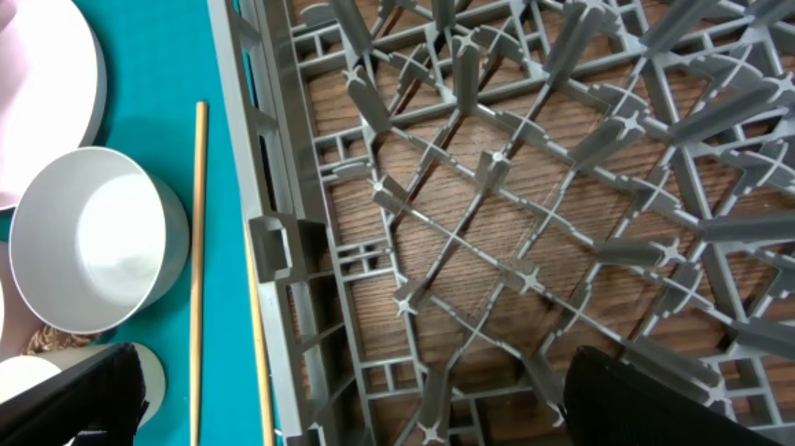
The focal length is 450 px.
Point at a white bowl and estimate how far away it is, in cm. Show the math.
Pixel: (98, 242)
Endpoints: (46, 168), (140, 308)
Size in pixels = √((140 − 46)² + (308 − 168)²) = 169 px
Real size ≈ 11.6 cm
Depth = focal length × real size ÷ size in pixels = 450 × 11.6 ÷ 169 = 30.9 cm
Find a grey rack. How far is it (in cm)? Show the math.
Pixel: (295, 227)
Endpoints: (242, 206), (732, 206)
Size in pixels = 732 − 242 = 490 px
Real size ≈ 25.7 cm
Depth = focal length × real size ÷ size in pixels = 450 × 25.7 ÷ 490 = 23.6 cm
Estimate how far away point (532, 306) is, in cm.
26.6
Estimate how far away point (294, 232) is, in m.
0.24
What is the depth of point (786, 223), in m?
0.19
